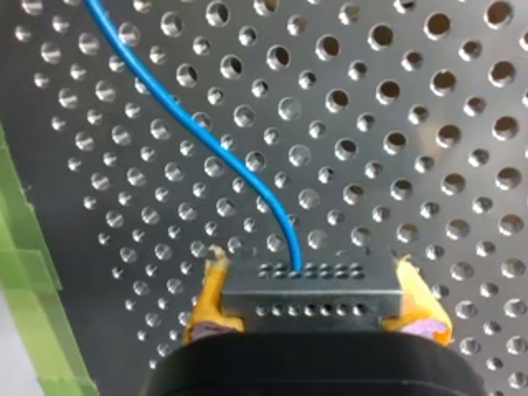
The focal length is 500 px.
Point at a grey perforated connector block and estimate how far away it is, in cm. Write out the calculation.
Pixel: (332, 297)
Edges: (223, 293), (401, 293)
Span in pixels = 401 - 223 = 178 px
Actual span ≈ 4.0 cm
Distance from the camera = focal length × actual span / span in pixels = 500 × 4.0 / 178 = 11.2 cm
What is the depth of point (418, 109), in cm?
19.2
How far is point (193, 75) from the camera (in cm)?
21.0
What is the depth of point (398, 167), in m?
0.20
